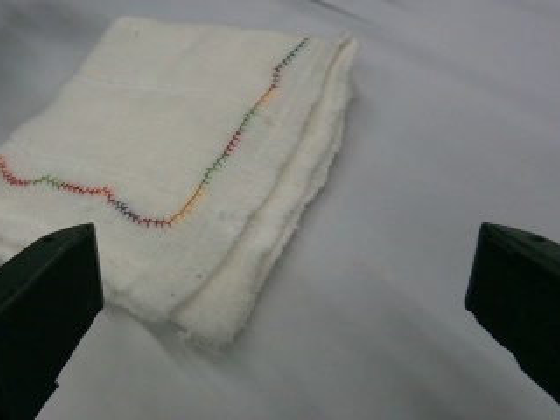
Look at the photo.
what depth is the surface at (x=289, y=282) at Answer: about 13.6 centimetres
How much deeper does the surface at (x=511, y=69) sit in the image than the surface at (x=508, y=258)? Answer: about 10.3 centimetres
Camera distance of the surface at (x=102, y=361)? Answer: about 12.5 centimetres
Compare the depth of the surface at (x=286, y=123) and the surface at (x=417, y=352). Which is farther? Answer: the surface at (x=286, y=123)
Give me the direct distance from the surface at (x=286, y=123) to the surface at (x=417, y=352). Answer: about 9.4 centimetres
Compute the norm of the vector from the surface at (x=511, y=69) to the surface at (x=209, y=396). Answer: about 18.9 centimetres
